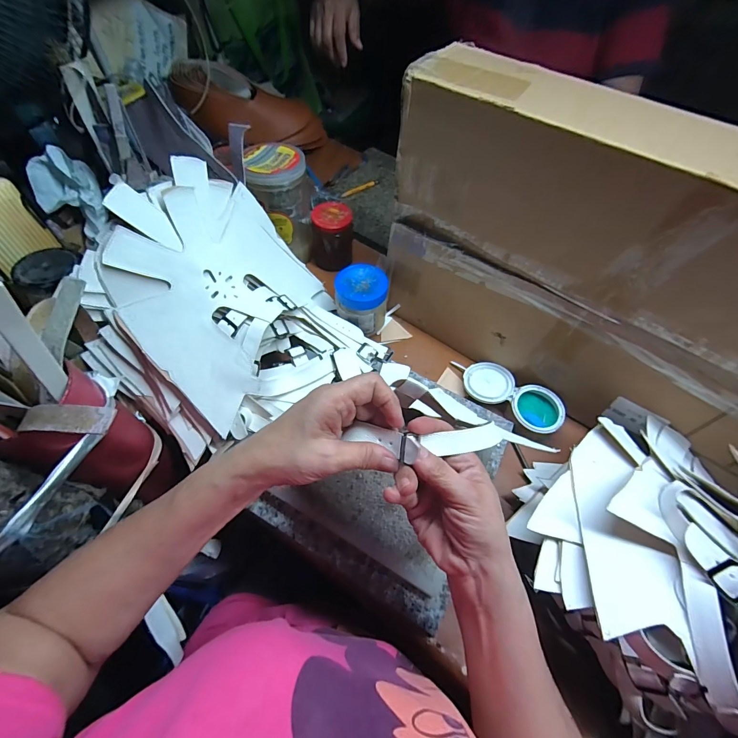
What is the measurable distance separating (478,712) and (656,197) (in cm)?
42.2

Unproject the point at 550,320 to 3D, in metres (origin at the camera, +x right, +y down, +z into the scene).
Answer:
(0.221, -0.059, 0.432)

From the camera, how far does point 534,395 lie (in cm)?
50.6

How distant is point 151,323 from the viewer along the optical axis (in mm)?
388

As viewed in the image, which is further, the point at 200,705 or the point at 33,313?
the point at 33,313

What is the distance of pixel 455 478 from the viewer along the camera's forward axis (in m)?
0.255

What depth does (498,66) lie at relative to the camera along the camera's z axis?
34.1cm

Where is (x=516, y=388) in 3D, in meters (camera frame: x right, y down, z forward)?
(0.204, 0.027, 0.493)

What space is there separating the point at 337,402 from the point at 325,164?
0.791 m

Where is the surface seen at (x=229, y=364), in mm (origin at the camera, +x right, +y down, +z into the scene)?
(-162, -5, 411)

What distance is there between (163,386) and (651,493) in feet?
1.723

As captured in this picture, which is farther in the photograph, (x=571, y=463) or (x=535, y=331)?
(x=535, y=331)

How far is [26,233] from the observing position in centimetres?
48.7

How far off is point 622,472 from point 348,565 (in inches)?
11.85

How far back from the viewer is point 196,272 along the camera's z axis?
403 mm

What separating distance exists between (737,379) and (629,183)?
23.2 centimetres

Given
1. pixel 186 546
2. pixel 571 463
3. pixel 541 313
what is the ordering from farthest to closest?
pixel 541 313 → pixel 571 463 → pixel 186 546

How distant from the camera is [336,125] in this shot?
159.2 cm

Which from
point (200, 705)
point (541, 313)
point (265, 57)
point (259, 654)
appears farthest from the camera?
point (265, 57)

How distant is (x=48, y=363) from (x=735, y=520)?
59.1 cm

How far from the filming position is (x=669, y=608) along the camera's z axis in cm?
27.6

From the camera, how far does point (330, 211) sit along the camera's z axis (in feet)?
1.894

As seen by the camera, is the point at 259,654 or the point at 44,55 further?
the point at 44,55
